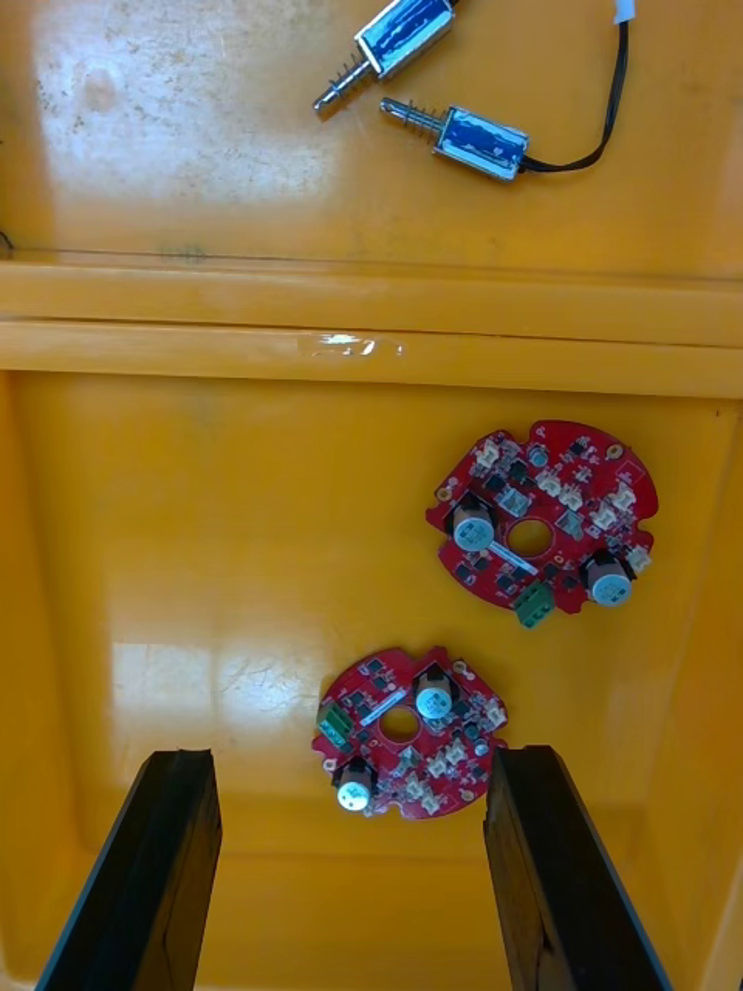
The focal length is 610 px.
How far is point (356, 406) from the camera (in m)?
0.250
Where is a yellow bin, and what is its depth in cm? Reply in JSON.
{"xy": [239, 524], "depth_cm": 26.9}
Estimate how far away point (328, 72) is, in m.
0.212
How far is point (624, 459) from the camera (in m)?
0.240
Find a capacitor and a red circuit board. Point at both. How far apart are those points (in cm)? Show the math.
Capacitor: pixel (475, 528), depth ≈ 24.1 cm
Red circuit board: pixel (421, 776), depth ≈ 29.5 cm
Gap in the image plane ≈ 12.6 cm
Depth gap = 29.5 - 24.1 = 5.4 cm
Total distance = sqrt(gap in the image plane^2 + depth gap^2) = sqrt(12.6^2 + 5.4^2) = 13.7 cm
